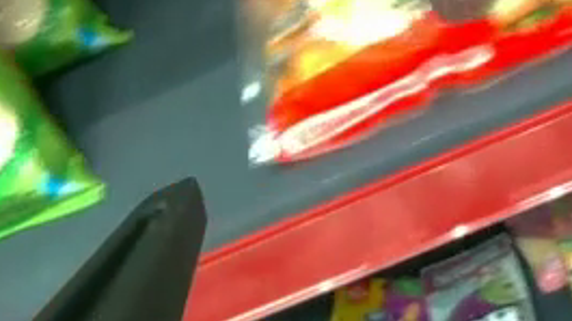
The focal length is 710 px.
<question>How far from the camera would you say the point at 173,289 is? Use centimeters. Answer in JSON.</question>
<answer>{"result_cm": 11.4}</answer>
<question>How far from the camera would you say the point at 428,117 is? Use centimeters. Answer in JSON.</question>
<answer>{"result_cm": 32.4}</answer>
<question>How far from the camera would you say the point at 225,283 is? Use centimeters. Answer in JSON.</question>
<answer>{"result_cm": 34.3}</answer>
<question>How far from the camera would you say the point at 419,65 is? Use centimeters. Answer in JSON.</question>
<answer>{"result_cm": 32.1}</answer>
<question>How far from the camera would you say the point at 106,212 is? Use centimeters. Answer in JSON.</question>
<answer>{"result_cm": 40.1}</answer>
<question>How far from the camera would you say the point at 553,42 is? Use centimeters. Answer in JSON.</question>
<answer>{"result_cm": 30.8}</answer>
